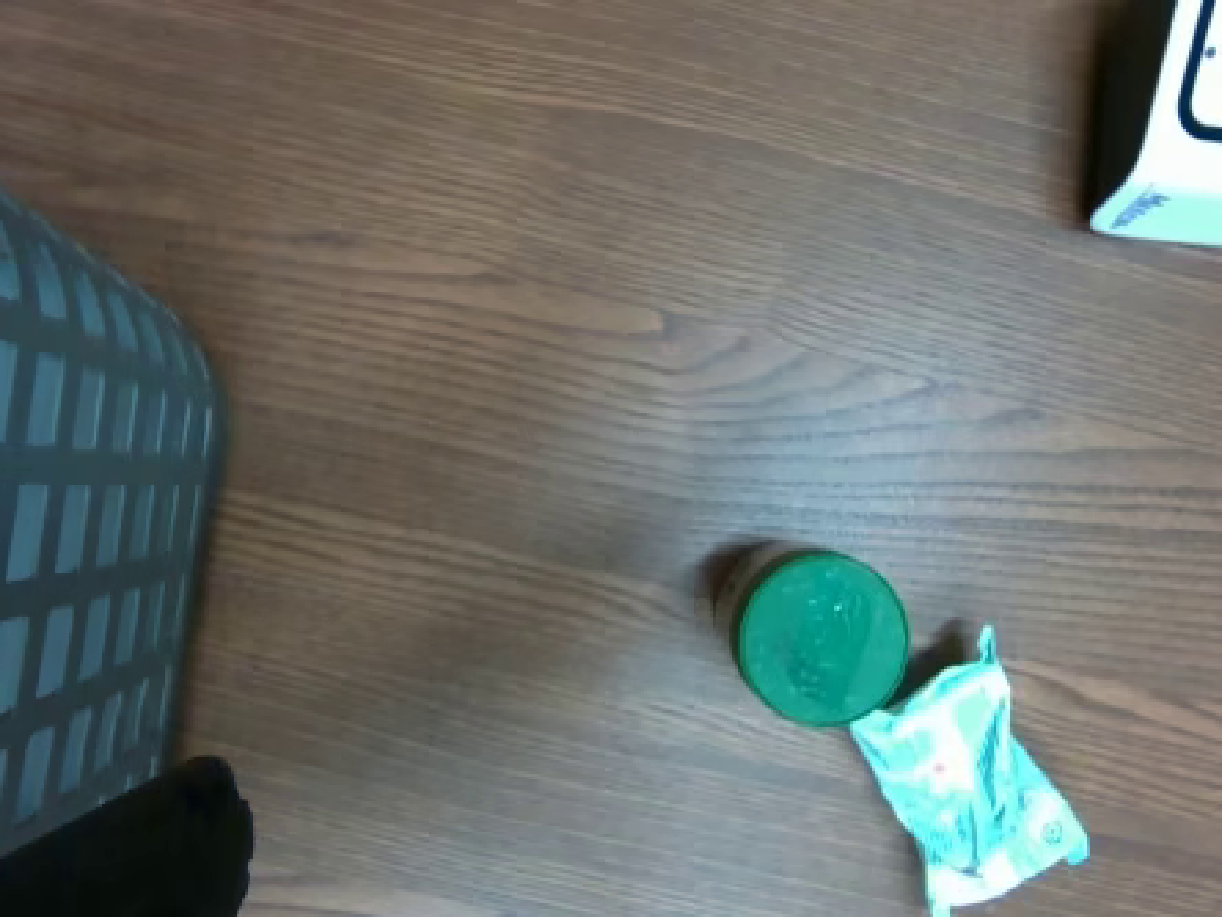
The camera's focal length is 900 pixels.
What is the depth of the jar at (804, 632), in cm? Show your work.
Real size ≈ 6.5 cm
Edge pixels: (737, 666), (892, 588)
Size in the image = √((892 - 737)² + (666 - 588)²) = 174 px
Depth = focal length × real size / size in the image = 900 × 6.5 / 174 = 33.6 cm
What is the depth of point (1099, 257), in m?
0.43
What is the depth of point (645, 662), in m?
0.41
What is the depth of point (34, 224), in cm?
24.2
